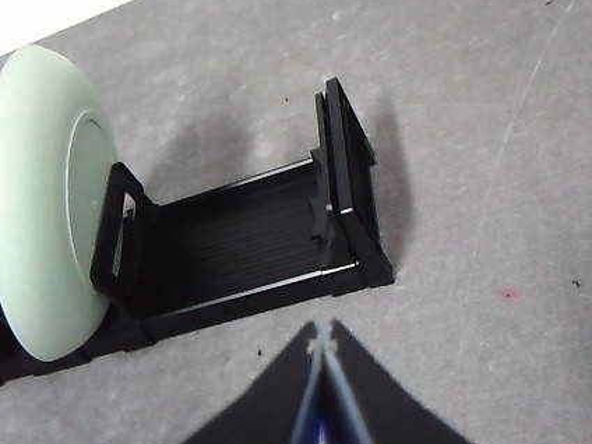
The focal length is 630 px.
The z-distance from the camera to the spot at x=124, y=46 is 72.3 cm.
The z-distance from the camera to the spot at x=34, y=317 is 34.8 cm.
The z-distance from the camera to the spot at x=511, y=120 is 43.4 cm.
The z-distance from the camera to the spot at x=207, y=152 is 55.4 cm.
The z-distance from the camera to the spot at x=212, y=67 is 62.9 cm.
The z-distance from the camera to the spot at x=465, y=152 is 43.4 cm.
